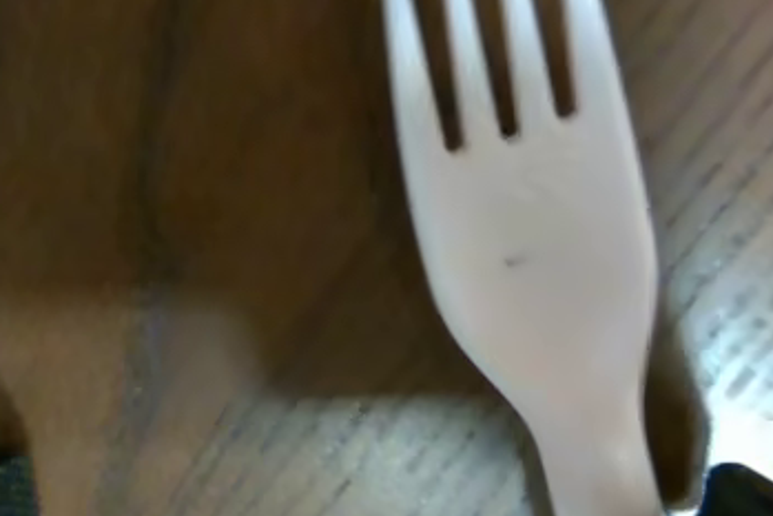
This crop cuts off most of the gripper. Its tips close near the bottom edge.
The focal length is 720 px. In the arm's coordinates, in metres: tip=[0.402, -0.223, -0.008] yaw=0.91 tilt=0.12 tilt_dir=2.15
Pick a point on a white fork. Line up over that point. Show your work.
White fork: at (530, 253)
Going straight down, the gripper lands at: (356, 497)
Gap right in the image ≈ 0.020 m
Gap up in the image ≈ 0.037 m
Image right, in the arm's axes = (cos(yaw), sin(yaw)) = (cos(0.91), sin(0.91)) = (0.614, 0.790)
Image up, in the arm's axes = (-sin(yaw), cos(yaw)) = (-0.790, 0.614)
Move = gap right · image right + gap up · image up = 0.020 · (0.614, 0.790) + 0.037 · (-0.790, 0.614) = (-0.017, 0.039) m
Goal = tip + move = (0.402, -0.223) + (-0.017, 0.039) = (0.385, -0.184) m
Distance to move = √((-0.017)² + 0.039²) = 0.043 m
Lined up before the move (within 0.02 m)? 0.043 ≥ 0.02, so no
